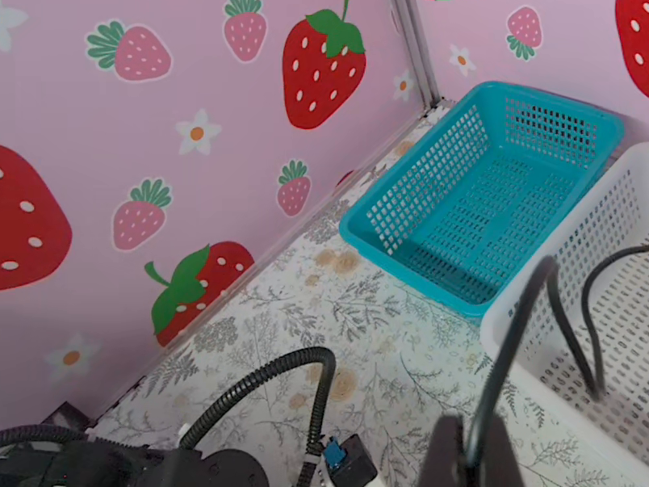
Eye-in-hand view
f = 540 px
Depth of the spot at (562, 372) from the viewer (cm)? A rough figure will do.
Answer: About 60 cm.
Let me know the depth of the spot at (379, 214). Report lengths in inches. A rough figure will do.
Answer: About 30 in.
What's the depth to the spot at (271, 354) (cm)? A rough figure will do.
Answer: About 80 cm.
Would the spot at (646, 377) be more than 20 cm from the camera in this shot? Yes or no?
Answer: Yes.
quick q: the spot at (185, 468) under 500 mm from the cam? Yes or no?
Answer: Yes.
